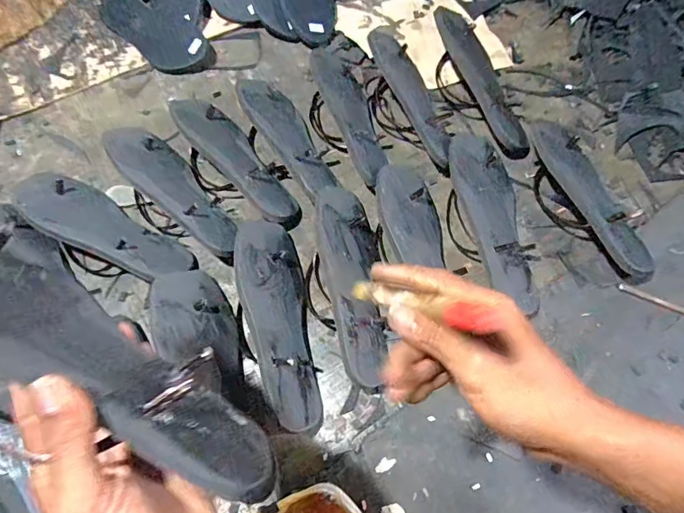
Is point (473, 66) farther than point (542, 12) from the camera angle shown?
No

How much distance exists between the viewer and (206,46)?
2.508ft

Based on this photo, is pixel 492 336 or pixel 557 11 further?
pixel 557 11

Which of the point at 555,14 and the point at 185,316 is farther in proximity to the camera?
the point at 555,14

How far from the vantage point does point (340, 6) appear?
79.6 centimetres

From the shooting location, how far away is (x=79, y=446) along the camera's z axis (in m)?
0.220

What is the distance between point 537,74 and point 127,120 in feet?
2.113

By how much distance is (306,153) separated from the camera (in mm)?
641

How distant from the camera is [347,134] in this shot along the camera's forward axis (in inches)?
25.29

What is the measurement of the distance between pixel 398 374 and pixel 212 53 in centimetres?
66.8

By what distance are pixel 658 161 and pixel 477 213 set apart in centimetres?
29.7

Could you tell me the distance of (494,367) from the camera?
26.5 centimetres

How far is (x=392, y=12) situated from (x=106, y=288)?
23.91 inches

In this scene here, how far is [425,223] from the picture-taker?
2.010 feet

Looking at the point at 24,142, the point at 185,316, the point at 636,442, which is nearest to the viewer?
the point at 636,442

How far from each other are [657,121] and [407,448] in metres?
0.581

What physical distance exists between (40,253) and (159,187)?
0.177m

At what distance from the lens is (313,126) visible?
0.707 meters

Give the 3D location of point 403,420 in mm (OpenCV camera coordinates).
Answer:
(69, 182, 521)

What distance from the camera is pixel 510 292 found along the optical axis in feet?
1.821

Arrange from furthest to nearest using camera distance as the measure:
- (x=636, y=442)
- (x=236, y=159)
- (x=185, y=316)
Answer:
(x=236, y=159) > (x=185, y=316) > (x=636, y=442)

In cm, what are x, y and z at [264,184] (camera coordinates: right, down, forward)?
(-10.4, -9.7, 63.4)

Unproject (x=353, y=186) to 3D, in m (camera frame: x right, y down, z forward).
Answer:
(0.017, -0.101, 0.669)
